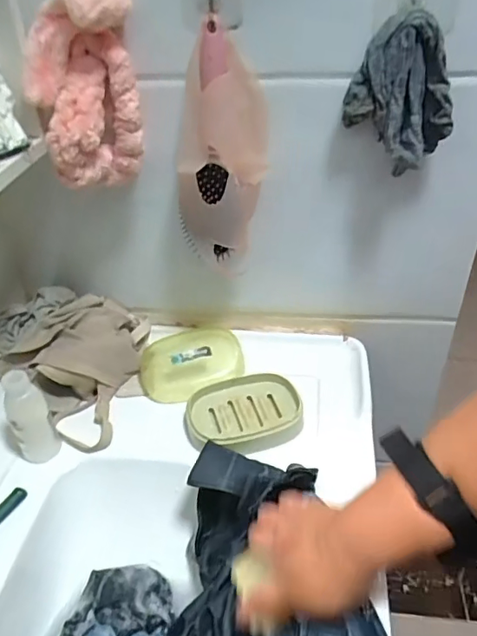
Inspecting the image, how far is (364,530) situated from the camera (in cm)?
38.6

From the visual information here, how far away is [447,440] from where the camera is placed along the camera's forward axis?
0.360 metres

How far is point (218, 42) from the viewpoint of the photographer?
1.635 ft

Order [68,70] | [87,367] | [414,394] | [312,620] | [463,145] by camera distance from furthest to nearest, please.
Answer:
1. [414,394]
2. [87,367]
3. [463,145]
4. [68,70]
5. [312,620]

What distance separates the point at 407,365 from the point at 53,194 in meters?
0.535

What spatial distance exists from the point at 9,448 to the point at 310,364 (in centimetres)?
37.8

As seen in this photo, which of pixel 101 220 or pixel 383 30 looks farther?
pixel 101 220

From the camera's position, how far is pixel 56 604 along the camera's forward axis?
20.97 inches

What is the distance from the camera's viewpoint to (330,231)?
25.91 inches

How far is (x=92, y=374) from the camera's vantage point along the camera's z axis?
628mm

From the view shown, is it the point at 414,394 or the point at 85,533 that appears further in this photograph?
the point at 414,394

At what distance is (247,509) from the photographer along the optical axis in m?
0.524

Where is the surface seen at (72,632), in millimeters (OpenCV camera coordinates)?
(-166, 313, 517)

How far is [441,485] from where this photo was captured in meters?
0.357

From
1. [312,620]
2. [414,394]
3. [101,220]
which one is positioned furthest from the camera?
[414,394]

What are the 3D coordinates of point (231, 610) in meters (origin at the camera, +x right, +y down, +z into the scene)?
(-0.007, 0.270, 0.480)

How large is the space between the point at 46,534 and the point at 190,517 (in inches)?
6.01

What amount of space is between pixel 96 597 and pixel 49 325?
1.014ft

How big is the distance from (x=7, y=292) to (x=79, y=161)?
276 mm

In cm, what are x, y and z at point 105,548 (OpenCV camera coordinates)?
(-14.4, 24.9, 56.2)

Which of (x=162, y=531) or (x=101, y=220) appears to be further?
(x=101, y=220)

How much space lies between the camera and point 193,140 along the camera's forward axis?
1.745 feet

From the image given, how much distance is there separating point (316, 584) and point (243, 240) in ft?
1.155
